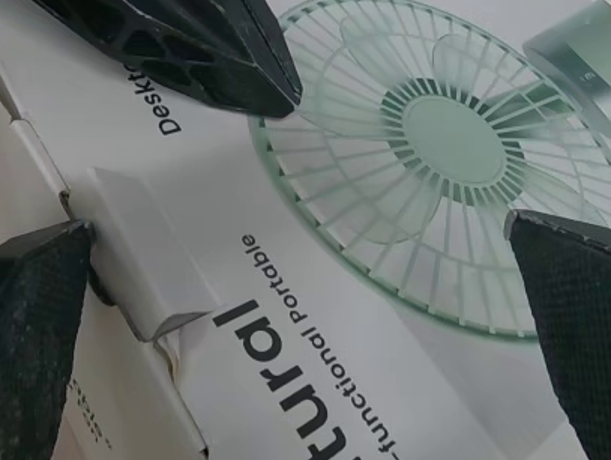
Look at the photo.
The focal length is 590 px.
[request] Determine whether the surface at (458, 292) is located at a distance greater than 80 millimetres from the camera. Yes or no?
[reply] Yes
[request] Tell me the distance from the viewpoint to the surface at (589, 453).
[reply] 84 millimetres
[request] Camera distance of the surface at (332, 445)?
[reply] 102 millimetres
